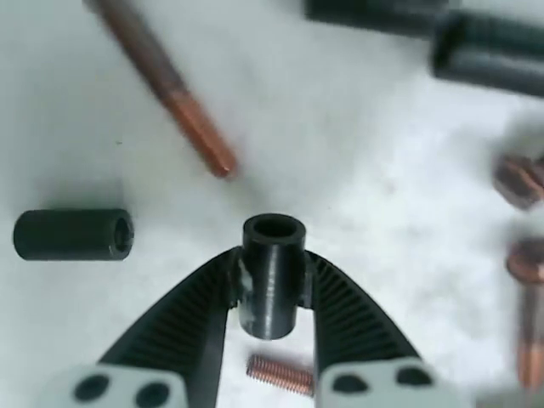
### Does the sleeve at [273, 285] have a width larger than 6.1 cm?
no

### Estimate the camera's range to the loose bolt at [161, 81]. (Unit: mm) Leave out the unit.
104

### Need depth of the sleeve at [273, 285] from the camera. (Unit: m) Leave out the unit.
0.108

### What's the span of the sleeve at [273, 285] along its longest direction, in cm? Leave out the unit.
3.8

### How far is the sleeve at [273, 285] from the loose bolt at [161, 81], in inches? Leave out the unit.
2.5

